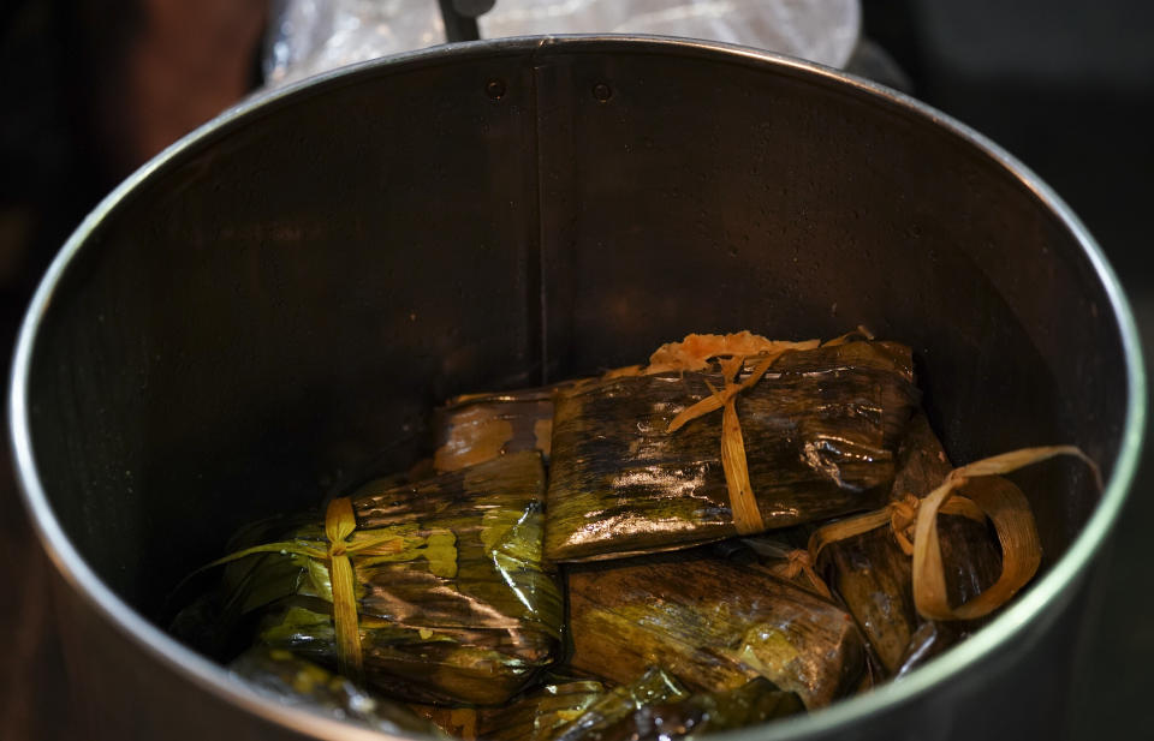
| est. length of the banana leaf wrapped tamale at pixel 686,467 | 14 cm |
| the banana leaf wrapped tamale at pixel 686,467 distance to camera | 63 cm |
